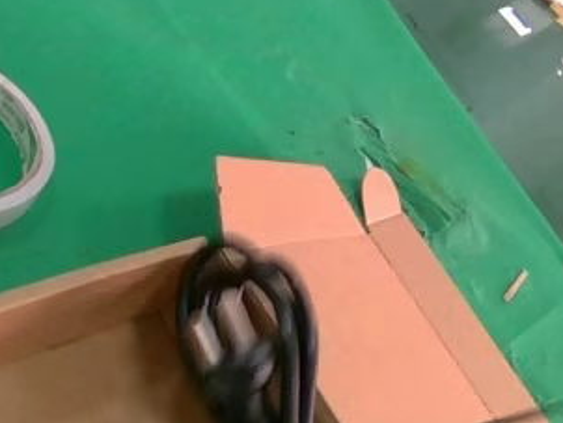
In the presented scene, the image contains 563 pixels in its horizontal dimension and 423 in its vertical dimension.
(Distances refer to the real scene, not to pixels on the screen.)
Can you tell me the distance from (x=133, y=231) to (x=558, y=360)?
32.8 centimetres

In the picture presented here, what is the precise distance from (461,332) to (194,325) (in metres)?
0.214

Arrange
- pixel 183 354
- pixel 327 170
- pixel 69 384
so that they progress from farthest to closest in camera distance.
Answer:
pixel 327 170, pixel 183 354, pixel 69 384

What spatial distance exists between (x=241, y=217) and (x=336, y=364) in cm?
8.0

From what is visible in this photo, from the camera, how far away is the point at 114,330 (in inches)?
12.63

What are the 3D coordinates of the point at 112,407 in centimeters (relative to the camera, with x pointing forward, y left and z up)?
(29.9, 6.8, -7.9)

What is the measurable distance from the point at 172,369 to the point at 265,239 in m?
0.074

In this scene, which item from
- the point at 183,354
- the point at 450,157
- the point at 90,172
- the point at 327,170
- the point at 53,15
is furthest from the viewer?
the point at 450,157

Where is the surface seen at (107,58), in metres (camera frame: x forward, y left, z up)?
(0.423, 0.098, 0.087)

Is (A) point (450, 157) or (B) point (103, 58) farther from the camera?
(A) point (450, 157)

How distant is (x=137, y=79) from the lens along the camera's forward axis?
0.428m

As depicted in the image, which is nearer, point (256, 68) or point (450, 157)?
point (256, 68)

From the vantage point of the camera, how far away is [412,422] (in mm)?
354

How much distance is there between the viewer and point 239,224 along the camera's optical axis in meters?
0.337

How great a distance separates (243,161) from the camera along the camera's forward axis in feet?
1.206

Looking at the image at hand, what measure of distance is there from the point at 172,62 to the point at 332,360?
224mm

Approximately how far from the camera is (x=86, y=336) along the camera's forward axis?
0.311 meters

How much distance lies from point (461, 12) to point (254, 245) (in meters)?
2.945

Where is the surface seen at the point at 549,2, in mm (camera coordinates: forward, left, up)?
(3644, -1363, 1064)

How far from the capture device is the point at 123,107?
0.408m

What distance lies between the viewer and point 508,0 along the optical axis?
3.455 meters

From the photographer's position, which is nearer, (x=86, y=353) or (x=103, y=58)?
(x=86, y=353)

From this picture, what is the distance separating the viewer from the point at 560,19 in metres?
3.694
